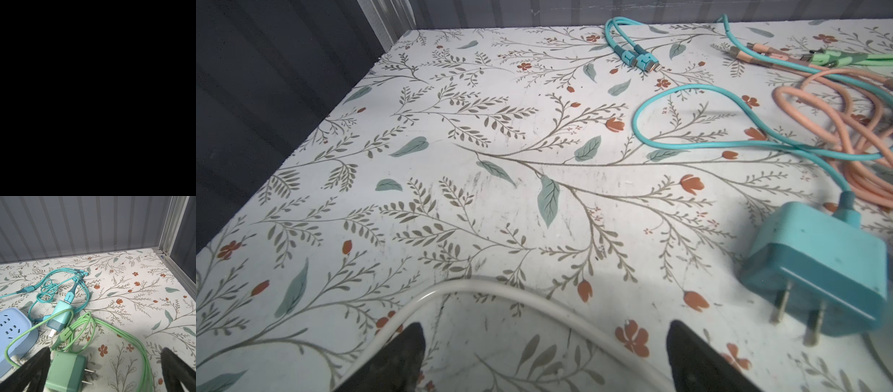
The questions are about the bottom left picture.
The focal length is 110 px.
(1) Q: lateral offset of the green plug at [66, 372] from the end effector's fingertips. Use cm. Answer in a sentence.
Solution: The lateral move that lines the hand up with the green plug at [66, 372] is 5.0 centimeters to the left.
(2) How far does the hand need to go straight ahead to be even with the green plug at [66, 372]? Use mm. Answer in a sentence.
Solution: Looking down the gripper's axis, the fingertips are behind the green plug at [66, 372] by 26 millimeters.
